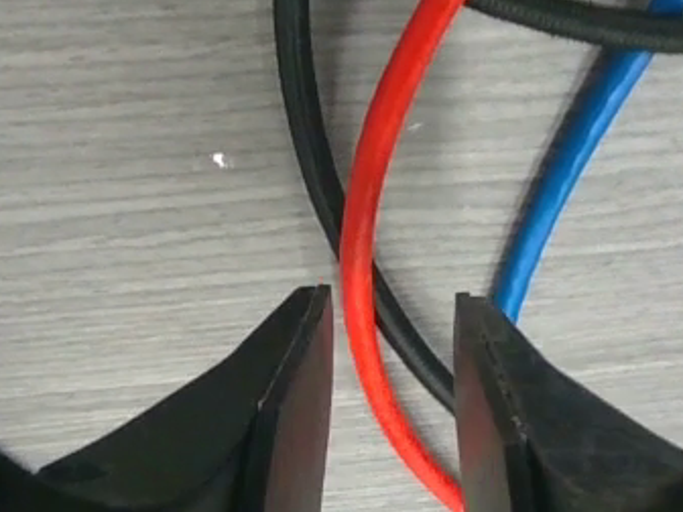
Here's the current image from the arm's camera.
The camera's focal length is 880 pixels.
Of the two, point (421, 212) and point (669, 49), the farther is point (421, 212).
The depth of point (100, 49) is 14.9 centimeters.
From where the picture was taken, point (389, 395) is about 18.9 centimeters away.
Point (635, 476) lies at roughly 7.2 centimeters from the camera.
